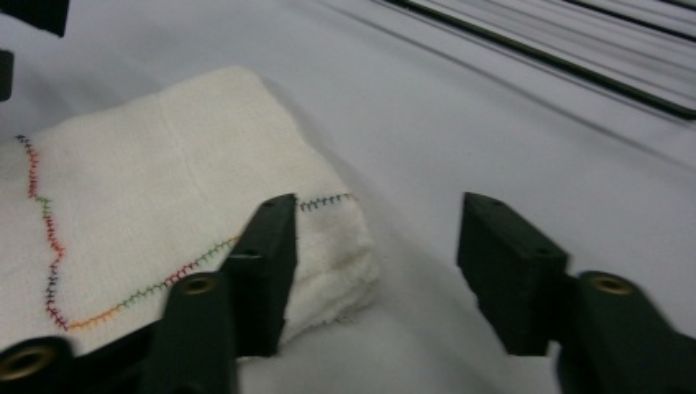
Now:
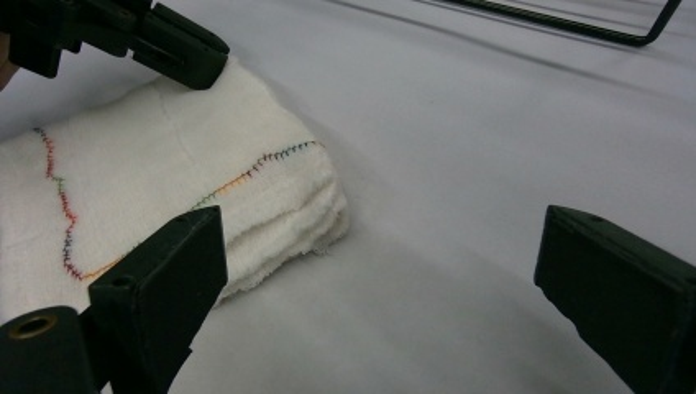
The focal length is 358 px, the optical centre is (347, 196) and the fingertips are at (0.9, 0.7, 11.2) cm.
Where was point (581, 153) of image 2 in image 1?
[631, 235]
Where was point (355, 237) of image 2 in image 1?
[381, 304]
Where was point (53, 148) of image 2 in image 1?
[37, 162]
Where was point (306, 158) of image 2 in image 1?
[337, 214]
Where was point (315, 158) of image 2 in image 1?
[349, 217]
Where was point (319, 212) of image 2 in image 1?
[350, 284]
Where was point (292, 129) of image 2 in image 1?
[322, 175]
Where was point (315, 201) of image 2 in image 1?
[347, 269]
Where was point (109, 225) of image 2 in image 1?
[103, 265]
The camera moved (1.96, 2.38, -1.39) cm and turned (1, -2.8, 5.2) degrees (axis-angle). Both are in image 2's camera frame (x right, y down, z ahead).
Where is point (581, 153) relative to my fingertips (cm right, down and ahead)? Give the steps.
In image 1: (631, 235)
Lens distortion: small
Without the rotation = (631, 235) rotated by (-1, 2.8, -5.2) degrees = (664, 215)
Shift in x = 664 - 581 = 83 px
Pixels from centre = 664 - 347 = 317 px
Depth = (focal length · move right - pixels from centre · move ahead) / shift = (358 · 1.96 - 317 · (-1.39)) / 83 = (701.68 - (-440.63)) / 83 = 1142.31 / 83 = 13.8 cm
Right of the camera ≈ 9.2 cm
Down from the camera ≈ -1.7 cm
Offset = (right, down, depth) - fingertips = (9.2, -1.7, 13.8) - (0.9, 0.7, 11.2) = (8.3, -2.4, 2.6) cm
Is that point where the fingertips would close? no
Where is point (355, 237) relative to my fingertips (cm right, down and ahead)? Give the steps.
In image 1: (381, 304)
Lens distortion: small
Without the rotation = (381, 304) rotated by (-1, 2.8, -5.2) degrees = (409, 307)
Shift in y = 307 - 237 = 70 px
Pixels from centre = 307 - 196 = 111 px
Depth = (focal length · move down - pixels from centre · move ahead) / shift = (358 · 2.38 - 111 · (-1.39)) / 70 = (852.04 - (-154.29)) / 70 = 1006.33 / 70 = 14.4 cm
Right of the camera = (x - centre x) · depth / focal length = (355 - 347) · 14.4 / 358 = 0.3 cm
Down from the camera = (y - centre y) · depth / focal length = (237 - 196) · 14.4 / 358 = 1.6 cm
Offset = (right, down, depth) - fingertips = (0.3, 1.6, 14.4) - (0.9, 0.7, 11.2) = (-0.6, 0.9, 3.2) cm
Is that point where the fingertips would close? no
